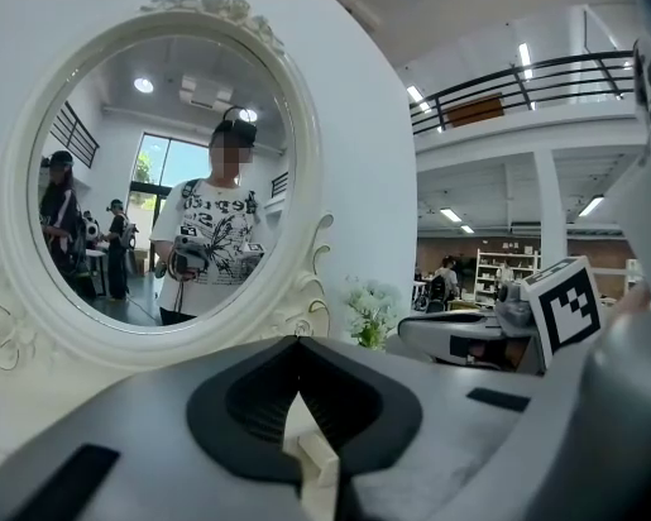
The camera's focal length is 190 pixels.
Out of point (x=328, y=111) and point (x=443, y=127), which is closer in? Point (x=328, y=111).
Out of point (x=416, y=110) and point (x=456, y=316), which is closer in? Point (x=456, y=316).
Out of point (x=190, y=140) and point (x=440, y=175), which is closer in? Point (x=190, y=140).
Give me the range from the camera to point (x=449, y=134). 2.09 m.
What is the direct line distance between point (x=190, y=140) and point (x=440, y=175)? 3.24 m.
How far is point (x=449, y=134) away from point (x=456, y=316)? 3.00 m.
